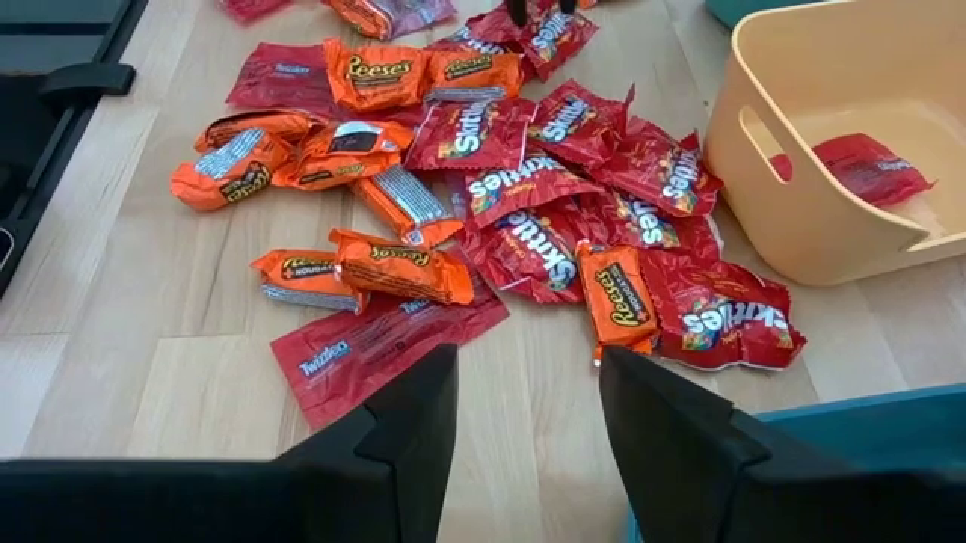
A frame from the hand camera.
[request] how much further forward from the fingertips to the candy at [498, 196]
(in cm) Round it. Leave out the unit.
[reply] 17
